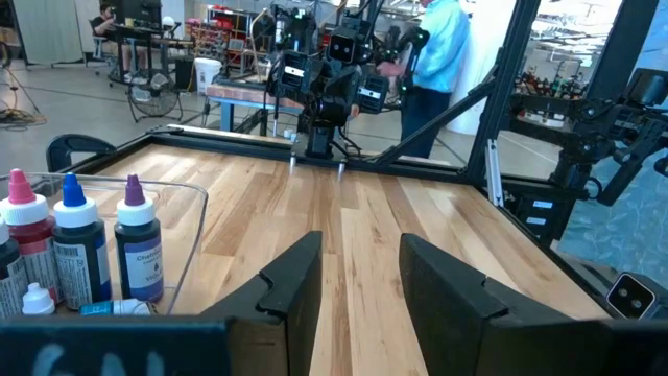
1. What's the z-distance of pixel x=160, y=182 from the camera?
A: 34.1cm
B: 55.9cm
B
2. Between pixel x=563, y=208 and pixel x=325, y=309, which is nearer the lens?
A: pixel x=563, y=208
B: pixel x=325, y=309
B
3. I'd like the distance from the camera to pixel x=30, y=218.
A: 6.1cm
B: 12.4cm
C: 25.1cm
C
